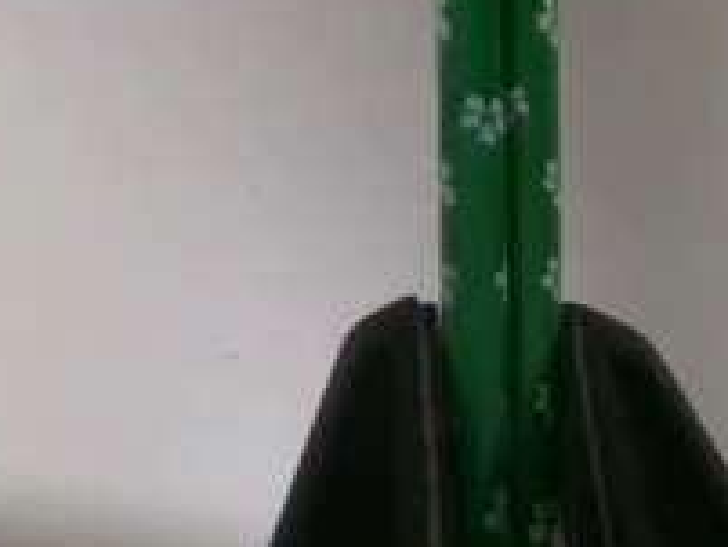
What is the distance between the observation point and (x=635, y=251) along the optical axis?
0.23 meters

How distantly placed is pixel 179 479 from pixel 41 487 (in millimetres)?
31

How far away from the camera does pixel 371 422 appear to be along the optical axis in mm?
110

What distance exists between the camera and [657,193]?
22.7cm

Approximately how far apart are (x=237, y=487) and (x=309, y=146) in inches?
3.10

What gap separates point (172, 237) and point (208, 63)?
0.04 m

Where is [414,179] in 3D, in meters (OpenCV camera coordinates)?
(0.010, -0.018, 0.231)

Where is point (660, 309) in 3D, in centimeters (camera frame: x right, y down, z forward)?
(5.9, 0.7, 23.4)

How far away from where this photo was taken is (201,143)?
234 mm

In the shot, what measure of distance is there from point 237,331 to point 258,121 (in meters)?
0.04

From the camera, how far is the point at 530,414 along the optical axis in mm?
117

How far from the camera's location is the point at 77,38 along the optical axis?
0.23 meters

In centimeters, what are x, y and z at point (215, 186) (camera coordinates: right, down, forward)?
(-2.9, -1.7, 23.7)

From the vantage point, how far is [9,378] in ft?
0.84

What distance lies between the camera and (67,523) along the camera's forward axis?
0.874 feet

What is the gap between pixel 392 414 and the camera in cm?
11.1
